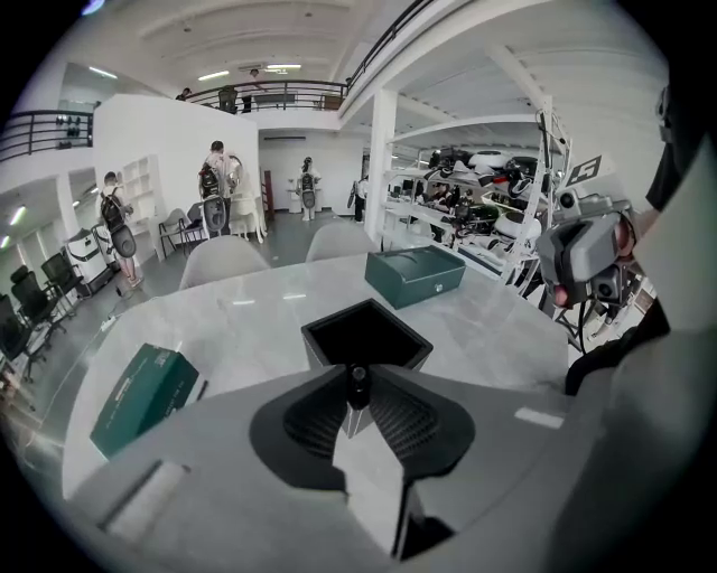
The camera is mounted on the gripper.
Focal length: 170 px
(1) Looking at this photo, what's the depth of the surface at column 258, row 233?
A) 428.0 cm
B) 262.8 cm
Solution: B
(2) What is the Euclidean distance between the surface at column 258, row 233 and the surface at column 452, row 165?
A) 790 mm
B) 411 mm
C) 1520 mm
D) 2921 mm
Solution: D
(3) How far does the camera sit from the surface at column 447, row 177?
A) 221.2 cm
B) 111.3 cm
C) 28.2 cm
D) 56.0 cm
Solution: B
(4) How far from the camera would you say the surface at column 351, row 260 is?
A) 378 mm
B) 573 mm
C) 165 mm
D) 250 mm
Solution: B
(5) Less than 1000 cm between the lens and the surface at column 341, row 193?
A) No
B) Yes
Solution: B
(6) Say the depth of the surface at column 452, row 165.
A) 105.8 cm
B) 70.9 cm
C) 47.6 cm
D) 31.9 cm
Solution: A
